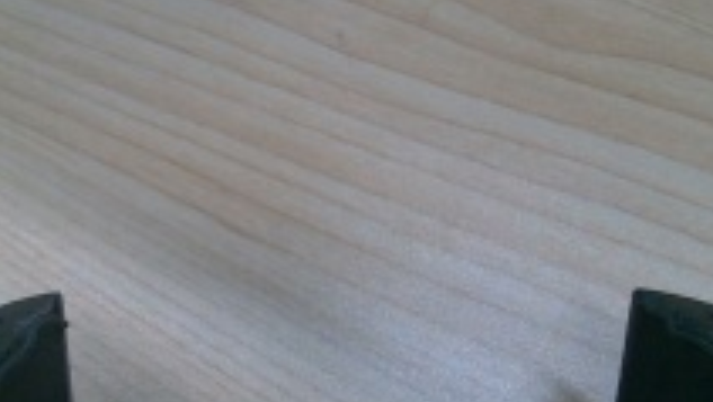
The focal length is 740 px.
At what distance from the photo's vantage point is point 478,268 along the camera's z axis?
0.408 ft

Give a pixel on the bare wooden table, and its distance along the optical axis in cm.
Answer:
(326, 126), 13.9 cm

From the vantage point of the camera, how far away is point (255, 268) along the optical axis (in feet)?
0.40

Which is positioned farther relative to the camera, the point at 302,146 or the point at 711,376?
the point at 302,146

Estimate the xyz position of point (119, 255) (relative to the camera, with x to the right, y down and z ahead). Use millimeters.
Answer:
(-40, 9, 120)

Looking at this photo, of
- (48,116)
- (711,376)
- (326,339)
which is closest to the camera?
(711,376)

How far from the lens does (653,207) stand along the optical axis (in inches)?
5.30

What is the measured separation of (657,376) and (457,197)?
0.175 ft

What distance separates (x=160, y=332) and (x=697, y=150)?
4.02 inches

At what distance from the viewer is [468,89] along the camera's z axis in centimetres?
14.7

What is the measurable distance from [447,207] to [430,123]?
1.9cm

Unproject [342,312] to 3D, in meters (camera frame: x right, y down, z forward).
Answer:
(-0.002, 0.018, 0.117)

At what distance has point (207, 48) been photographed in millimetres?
148

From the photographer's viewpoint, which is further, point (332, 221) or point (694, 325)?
point (332, 221)

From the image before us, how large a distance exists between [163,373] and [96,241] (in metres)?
0.03

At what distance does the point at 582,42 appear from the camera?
0.514 feet

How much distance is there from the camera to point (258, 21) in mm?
154

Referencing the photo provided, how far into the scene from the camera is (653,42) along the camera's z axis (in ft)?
0.52
